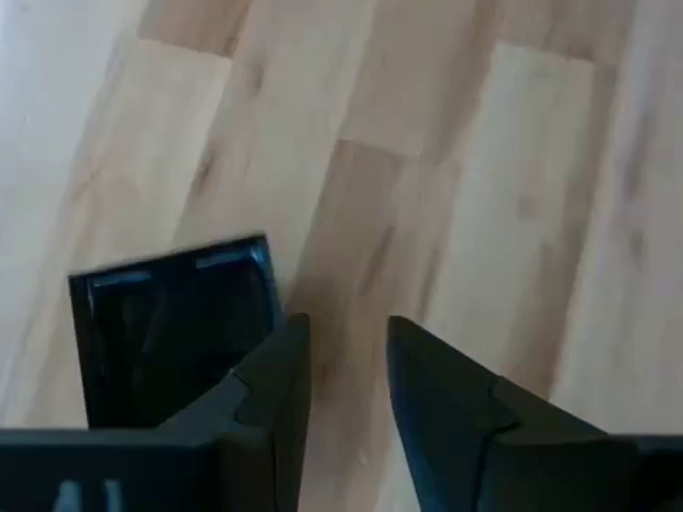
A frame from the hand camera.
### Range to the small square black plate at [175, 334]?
141 millimeters

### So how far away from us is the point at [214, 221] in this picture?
155 millimeters

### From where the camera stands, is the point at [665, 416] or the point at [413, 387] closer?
the point at [413, 387]

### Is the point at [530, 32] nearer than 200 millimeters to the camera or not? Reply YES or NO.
YES

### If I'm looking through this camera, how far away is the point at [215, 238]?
154 millimeters

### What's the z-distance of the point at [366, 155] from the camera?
159 millimeters

